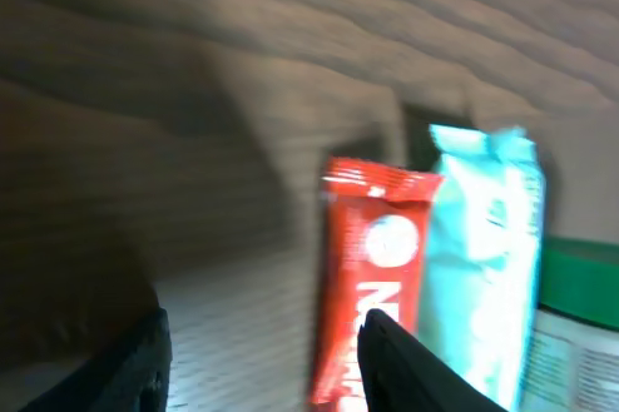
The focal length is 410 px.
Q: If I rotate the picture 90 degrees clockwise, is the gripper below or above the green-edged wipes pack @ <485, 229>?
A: above
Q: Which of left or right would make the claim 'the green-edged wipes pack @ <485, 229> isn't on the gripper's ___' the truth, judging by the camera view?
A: left
